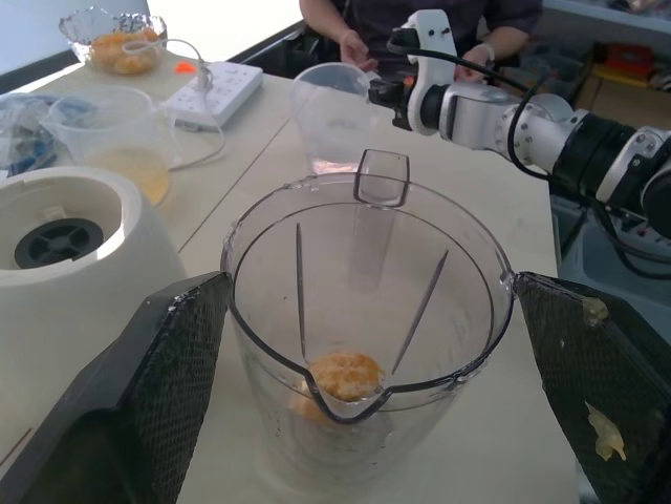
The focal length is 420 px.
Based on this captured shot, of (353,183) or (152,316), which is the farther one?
(353,183)

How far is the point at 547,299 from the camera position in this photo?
8.3 cm

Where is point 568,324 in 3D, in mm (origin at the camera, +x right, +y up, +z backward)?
(43, -13, -75)

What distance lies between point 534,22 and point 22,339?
1.144m

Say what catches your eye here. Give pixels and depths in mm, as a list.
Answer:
- orange segment (347, 376): 268 mm

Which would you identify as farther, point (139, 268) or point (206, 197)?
point (206, 197)

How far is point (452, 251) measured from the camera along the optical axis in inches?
8.45

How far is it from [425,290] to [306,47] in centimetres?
97.4

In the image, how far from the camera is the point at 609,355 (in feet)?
0.211

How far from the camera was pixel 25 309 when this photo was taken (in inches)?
8.07

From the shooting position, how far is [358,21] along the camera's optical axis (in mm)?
1009

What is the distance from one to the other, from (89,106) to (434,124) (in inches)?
13.68

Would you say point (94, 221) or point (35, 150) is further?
point (35, 150)

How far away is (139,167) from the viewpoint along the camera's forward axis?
17.49 inches

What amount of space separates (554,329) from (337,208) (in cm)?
16.3

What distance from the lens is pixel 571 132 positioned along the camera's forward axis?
32.5cm

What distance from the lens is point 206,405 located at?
3.14 inches

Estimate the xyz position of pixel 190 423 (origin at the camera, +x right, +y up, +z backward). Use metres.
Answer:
(-0.025, -0.030, -0.072)
